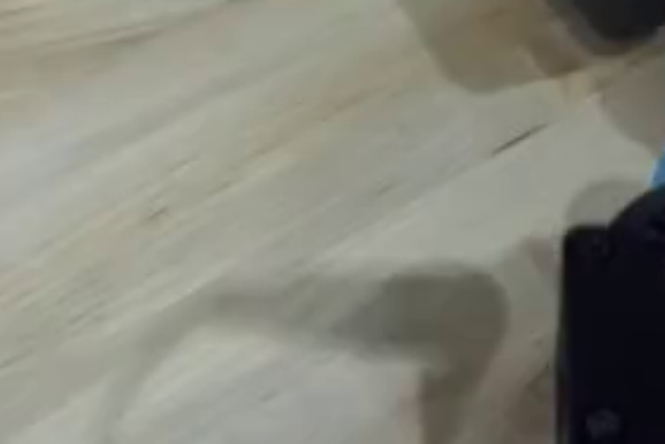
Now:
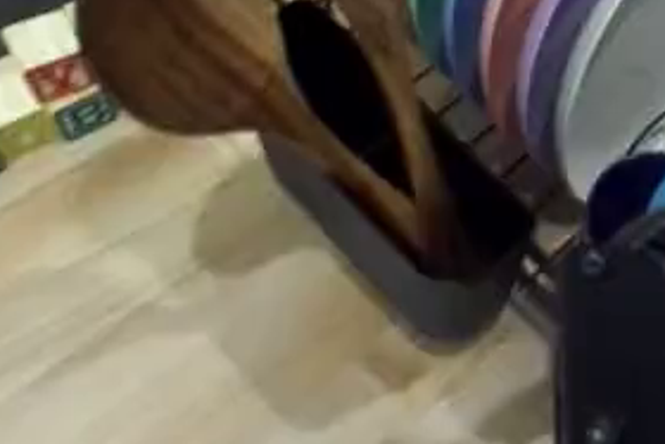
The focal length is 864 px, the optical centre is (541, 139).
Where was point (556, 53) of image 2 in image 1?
out of view
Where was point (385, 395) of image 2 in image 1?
[544, 79]
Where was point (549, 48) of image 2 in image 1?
out of view
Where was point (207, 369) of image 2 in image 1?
[389, 19]
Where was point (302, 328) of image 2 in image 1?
[477, 2]
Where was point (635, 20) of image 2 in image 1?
out of view
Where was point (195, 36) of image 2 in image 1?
out of view
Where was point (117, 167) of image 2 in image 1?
out of view
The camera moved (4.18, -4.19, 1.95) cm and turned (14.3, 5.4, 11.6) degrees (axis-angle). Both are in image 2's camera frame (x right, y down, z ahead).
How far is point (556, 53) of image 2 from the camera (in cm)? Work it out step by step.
In image 1: out of view, so can't triangulate
Depth ≈ 41.0 cm
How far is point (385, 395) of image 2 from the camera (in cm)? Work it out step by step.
In image 1: (544, 79)
Lens distortion: small
With the camera's turn undone = (544, 79) rotated by (-14.3, -5.4, -11.6) degrees = (472, 304)
Parallax in y = 304 − 395 = -91 px
Pixels from centre = 304 − 139 = 165 px
Depth = (focal length × move down − pixels from centre × move ahead) ÷ parallax = (864 × (-4.19) − 165 × 1.95) ÷ (-91) = (-3620.16 − 321.75) ÷ (-91) = -3941.91 ÷ (-91) = 43.3 cm
